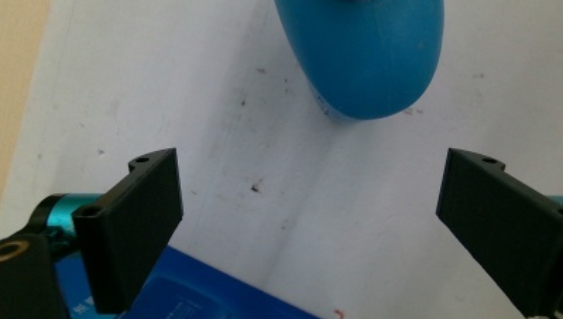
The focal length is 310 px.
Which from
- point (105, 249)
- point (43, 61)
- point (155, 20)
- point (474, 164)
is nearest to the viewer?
point (105, 249)

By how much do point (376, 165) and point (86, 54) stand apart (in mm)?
282

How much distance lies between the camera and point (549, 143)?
0.232 m

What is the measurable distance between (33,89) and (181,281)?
0.237 meters

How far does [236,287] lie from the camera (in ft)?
0.895

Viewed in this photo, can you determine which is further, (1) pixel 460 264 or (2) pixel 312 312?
(2) pixel 312 312

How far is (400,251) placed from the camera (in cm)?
25.8

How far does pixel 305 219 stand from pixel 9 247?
8.75 inches

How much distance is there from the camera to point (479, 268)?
25.0 centimetres

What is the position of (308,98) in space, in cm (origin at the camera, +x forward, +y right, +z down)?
(25.6, 2.2, -5.1)

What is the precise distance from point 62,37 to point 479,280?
0.428 m

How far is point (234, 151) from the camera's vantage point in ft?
0.890

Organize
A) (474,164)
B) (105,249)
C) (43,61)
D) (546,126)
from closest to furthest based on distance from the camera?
(105,249) → (474,164) → (546,126) → (43,61)

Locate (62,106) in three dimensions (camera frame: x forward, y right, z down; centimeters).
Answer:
(29.4, -21.1, -5.1)

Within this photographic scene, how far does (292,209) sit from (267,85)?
10.9 centimetres

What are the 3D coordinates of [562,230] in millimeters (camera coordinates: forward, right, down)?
(63, 58, 15)

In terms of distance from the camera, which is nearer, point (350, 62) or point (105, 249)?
point (105, 249)

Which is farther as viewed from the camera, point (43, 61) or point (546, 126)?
point (43, 61)

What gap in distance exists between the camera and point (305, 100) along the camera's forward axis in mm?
257

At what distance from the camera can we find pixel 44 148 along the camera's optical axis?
302 mm

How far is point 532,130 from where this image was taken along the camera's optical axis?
23.3cm

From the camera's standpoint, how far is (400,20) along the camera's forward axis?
0.291 ft

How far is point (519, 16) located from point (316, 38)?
223mm
